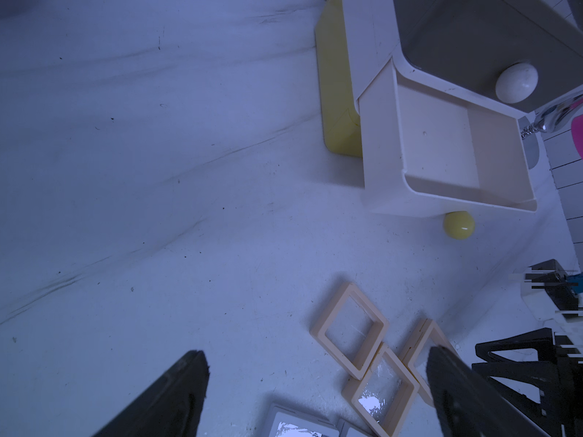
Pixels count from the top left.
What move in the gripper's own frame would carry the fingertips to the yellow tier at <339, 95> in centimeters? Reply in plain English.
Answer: Using the gripper's own axes, the move from the fingertips to the yellow tier at <339, 95> is 4 cm right, 8 cm up and 26 cm forward.
